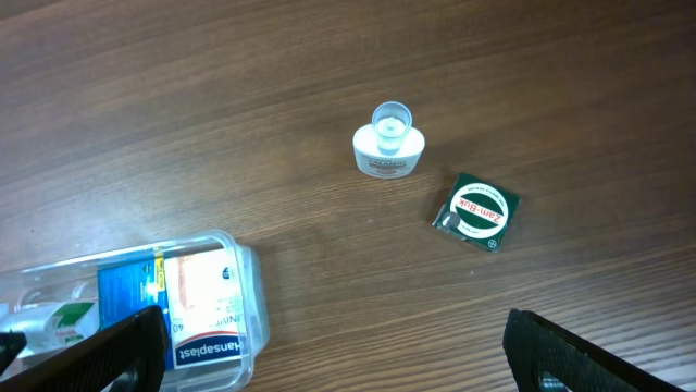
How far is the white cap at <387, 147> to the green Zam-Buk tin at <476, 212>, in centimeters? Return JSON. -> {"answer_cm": 13.0}
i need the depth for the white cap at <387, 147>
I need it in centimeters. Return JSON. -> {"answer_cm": 29.3}
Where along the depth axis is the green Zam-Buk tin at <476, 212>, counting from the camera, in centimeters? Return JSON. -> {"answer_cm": 35.6}
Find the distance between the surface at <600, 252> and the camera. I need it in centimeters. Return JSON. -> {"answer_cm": 36.7}
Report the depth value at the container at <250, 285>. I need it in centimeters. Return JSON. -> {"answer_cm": 35.9}
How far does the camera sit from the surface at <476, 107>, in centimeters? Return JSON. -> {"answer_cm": 40.7}
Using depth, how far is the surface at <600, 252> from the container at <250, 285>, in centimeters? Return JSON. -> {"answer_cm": 36.8}
